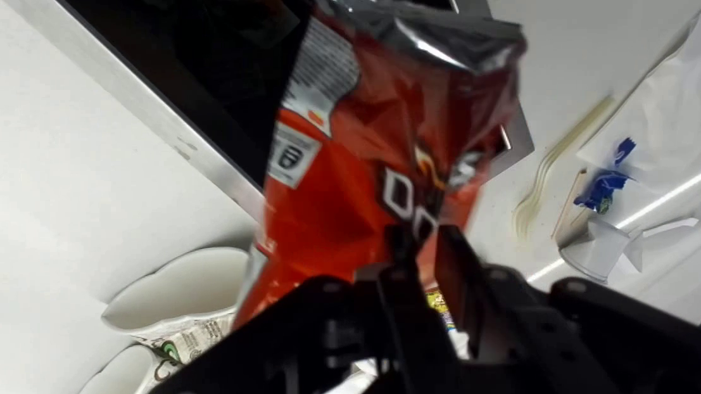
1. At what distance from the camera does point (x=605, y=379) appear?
~0.081 m
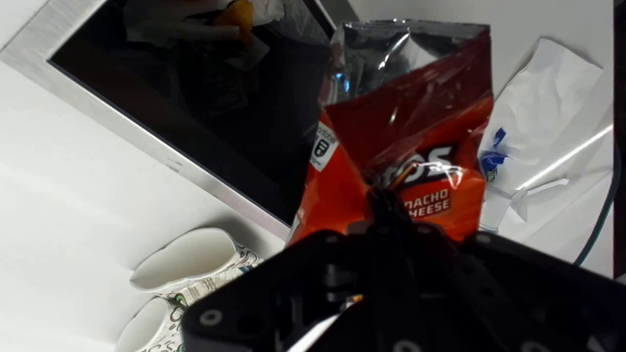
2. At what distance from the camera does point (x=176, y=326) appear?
~0.080 m
